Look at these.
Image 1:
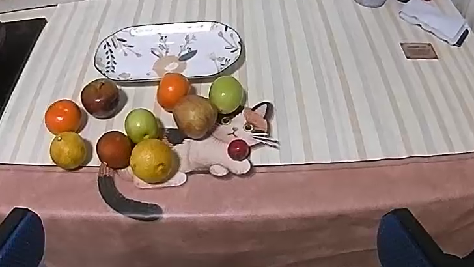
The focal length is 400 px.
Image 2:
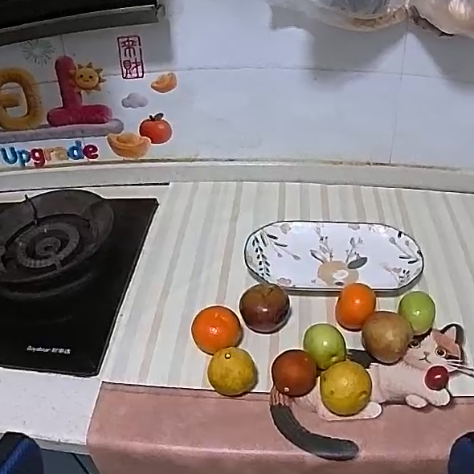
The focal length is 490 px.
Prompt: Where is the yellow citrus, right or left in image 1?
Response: Left

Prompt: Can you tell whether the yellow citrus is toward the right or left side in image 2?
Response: Right

